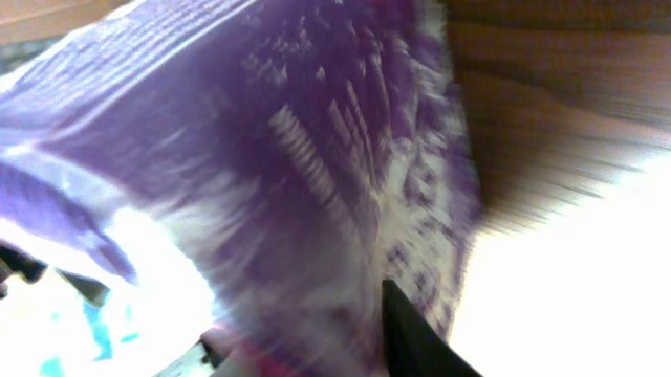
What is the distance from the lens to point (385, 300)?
8.3 centimetres

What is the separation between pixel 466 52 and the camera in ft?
0.346

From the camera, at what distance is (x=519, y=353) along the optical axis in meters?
0.163

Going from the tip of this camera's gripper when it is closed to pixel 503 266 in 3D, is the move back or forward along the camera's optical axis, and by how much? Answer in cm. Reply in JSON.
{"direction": "forward", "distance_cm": 4.7}

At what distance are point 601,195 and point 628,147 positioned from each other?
1.7cm

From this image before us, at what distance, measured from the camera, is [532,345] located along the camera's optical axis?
153 mm

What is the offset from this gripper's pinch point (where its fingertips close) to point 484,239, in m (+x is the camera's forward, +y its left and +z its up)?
(0.048, -0.064, 0.013)

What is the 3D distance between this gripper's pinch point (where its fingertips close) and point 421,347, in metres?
0.037

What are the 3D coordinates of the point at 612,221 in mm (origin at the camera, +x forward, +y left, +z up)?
(97, -81, -10)

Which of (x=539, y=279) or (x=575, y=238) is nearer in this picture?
(x=575, y=238)

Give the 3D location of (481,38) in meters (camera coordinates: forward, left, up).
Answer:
(0.099, -0.044, 0.044)

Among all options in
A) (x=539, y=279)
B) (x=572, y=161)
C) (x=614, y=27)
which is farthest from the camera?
(x=539, y=279)

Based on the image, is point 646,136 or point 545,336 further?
point 545,336

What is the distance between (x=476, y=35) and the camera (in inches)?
3.93

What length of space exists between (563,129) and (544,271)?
5.9 cm

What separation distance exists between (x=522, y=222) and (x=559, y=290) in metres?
0.030

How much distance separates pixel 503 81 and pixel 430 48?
2.5 cm

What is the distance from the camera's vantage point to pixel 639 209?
90 millimetres

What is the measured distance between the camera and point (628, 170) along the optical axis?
0.087 m

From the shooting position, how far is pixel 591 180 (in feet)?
0.313

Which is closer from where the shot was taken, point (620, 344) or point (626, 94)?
point (626, 94)

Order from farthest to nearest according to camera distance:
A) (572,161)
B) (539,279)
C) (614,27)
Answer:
(539,279)
(572,161)
(614,27)

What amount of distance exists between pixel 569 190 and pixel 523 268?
0.044m

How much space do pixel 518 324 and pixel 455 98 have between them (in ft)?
0.352

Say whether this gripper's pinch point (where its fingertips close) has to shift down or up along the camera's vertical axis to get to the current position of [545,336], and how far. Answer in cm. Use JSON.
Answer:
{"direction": "down", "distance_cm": 2.9}

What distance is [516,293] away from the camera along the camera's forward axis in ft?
0.471

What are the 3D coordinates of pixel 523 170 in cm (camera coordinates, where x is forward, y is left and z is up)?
(11.1, -6.3, 0.6)
